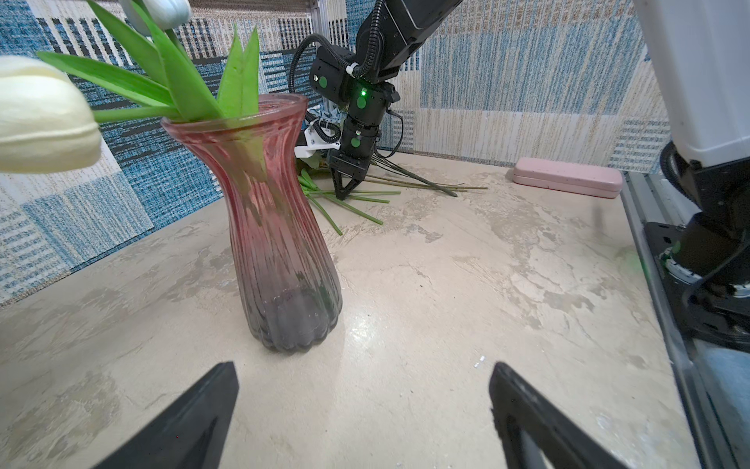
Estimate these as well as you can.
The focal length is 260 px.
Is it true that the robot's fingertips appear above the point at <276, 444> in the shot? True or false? True.
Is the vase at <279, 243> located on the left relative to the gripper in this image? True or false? True.
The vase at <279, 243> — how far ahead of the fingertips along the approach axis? Around 129 mm to go.
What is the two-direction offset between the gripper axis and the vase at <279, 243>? You'd move 64 mm to the left and 22 mm down.
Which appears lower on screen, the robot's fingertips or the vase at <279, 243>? In the picture, the robot's fingertips appear lower than the vase at <279, 243>.
